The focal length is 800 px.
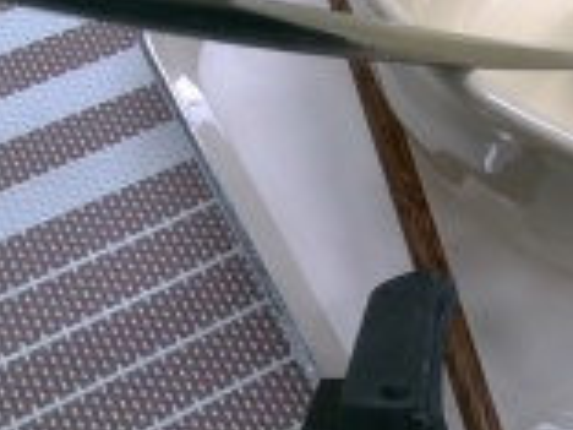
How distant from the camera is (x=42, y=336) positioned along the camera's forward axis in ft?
0.524

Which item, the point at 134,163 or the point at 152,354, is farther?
the point at 134,163

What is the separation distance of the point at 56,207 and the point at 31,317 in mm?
24

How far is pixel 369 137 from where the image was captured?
173 mm

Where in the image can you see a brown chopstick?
(460, 384)

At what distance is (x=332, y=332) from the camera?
0.484 feet

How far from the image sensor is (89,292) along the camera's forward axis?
0.163 m

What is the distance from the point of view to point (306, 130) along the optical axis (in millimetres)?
176

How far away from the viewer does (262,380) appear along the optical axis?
0.149 metres

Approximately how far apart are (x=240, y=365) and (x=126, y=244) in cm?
3.6

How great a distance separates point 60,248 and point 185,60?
0.048 m

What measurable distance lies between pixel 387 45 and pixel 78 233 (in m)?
0.105

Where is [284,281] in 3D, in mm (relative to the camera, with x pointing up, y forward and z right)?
(-12, 152, 0)

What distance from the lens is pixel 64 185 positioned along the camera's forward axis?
0.580ft

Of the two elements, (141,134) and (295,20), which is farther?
(141,134)

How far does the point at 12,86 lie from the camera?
0.629 ft

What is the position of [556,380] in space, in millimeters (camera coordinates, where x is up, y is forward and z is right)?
(-30, 140, 50)
